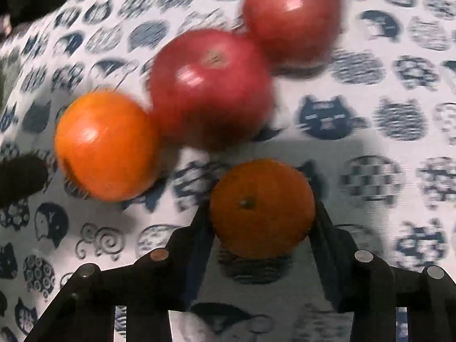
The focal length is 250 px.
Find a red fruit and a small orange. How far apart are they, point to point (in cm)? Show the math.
Red fruit: pixel (211, 92), depth ≈ 10.9 cm
Small orange: pixel (263, 202), depth ≈ 8.9 cm
Gap in the image plane ≈ 5.0 cm
Depth gap = 10.9 - 8.9 = 2.0 cm
Straight-line distance = √(gap in the image plane² + depth gap²) = √(5.0² + 2.0²) = 5.4 cm
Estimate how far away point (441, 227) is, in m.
0.124
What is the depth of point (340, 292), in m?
0.062
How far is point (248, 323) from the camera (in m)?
0.109
